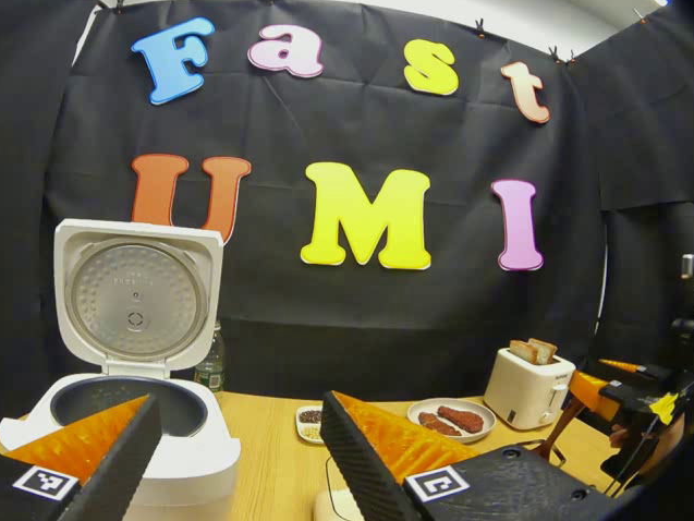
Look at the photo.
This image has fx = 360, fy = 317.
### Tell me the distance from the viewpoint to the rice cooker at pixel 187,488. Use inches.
8.0in

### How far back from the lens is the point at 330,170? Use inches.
33.3in

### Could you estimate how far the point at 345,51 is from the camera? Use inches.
33.6in

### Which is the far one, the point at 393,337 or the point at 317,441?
the point at 393,337

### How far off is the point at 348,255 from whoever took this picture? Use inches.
33.3in

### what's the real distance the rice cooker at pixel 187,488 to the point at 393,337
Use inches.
27.3in

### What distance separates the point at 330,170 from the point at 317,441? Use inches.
27.0in

